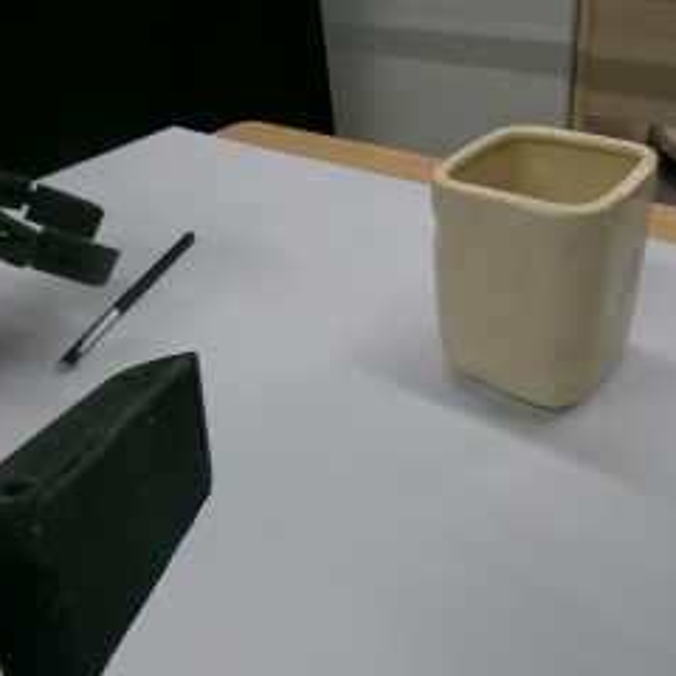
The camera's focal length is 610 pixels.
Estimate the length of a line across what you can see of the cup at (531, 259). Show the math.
Actual size ≈ 12.8 cm
Endpoints: (509, 392), (553, 129)
Size in the image = √((553 - 509)² + (392 - 129)²) = 267 px
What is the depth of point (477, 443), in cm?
28.0
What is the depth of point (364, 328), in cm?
35.7
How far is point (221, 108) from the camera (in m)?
1.444
